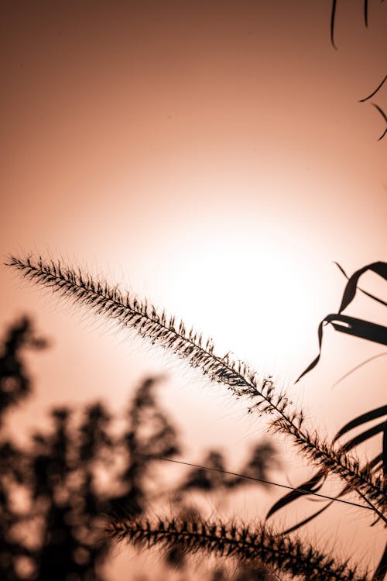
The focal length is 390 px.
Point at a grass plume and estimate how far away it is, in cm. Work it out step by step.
Pixel: (205, 364)
Opposite edges: (13, 256), (385, 488)
Size in pixels = √((385 − 13)² + (488 − 256)²) = 438 px
Actual size ≈ 22.0 cm
Depth = focal length × actual size / size in pixels = 390 × 22.0 / 438 = 19.6 cm
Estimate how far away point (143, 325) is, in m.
0.20
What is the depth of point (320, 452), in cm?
18.4
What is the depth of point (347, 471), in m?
0.18
